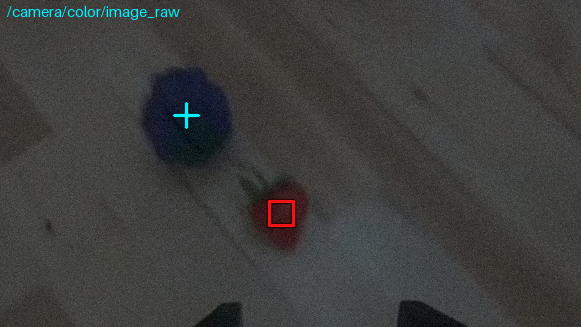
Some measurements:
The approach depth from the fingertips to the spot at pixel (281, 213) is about 17.0 cm.
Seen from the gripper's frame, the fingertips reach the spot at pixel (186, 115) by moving 5.4 cm left, 1.3 cm up and 18.4 cm forward.
